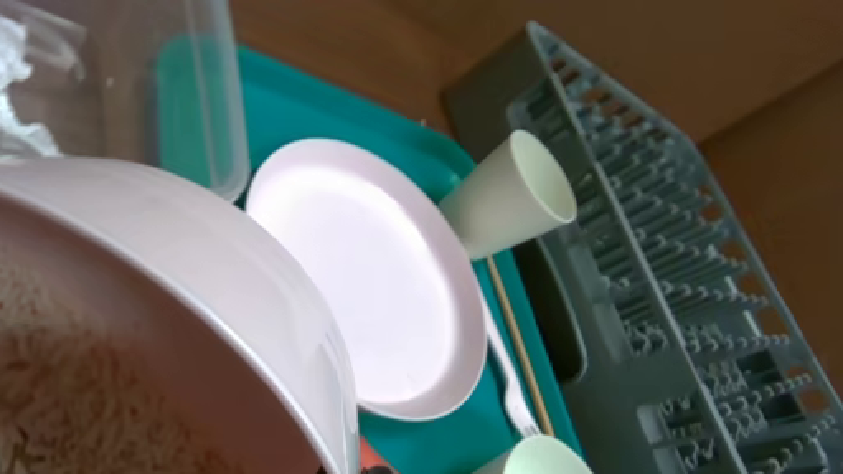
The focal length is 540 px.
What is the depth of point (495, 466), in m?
0.291
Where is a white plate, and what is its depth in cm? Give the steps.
Position in the image: (345, 212)
Edge pixels: (303, 141), (458, 406)
Apparent span = sqrt((458 - 303)^2 + (406 - 141)^2) = 307 px
Physical span: about 18.6 cm
Depth = focal length * physical span / apparent span = 540 * 18.6 / 307 = 32.7 cm
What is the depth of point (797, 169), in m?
0.944
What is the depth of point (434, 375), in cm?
34.1
